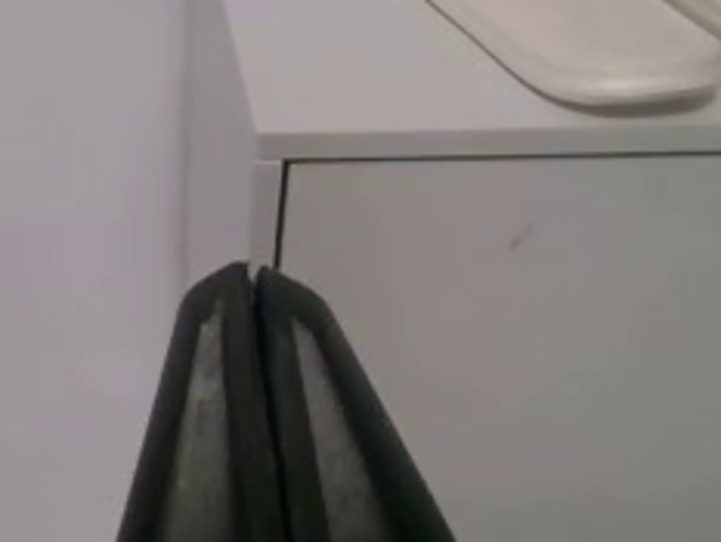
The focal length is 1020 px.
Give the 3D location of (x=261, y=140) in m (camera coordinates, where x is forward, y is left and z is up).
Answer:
(0.353, 0.036, 0.045)

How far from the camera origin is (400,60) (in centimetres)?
41.1

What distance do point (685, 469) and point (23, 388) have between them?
505 millimetres

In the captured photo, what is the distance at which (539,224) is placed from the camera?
408 millimetres

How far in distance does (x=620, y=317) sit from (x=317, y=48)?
16.9cm

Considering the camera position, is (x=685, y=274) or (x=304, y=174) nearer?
(x=304, y=174)

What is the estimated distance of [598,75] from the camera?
0.387 metres

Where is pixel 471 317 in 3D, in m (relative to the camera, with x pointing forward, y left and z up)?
(0.427, -0.043, -0.019)

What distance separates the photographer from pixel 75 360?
0.780 meters

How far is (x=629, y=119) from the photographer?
0.397m

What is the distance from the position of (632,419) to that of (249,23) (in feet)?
0.821

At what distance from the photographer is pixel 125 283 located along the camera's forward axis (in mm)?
751

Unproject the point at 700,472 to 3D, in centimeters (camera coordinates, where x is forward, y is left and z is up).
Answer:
(52.6, -16.3, -10.0)

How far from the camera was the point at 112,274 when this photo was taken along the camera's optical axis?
0.743 metres

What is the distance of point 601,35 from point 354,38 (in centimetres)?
9.4

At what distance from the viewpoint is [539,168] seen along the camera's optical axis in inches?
15.45

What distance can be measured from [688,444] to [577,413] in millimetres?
68

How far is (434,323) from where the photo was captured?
0.424 metres

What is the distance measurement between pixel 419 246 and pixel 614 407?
0.143m
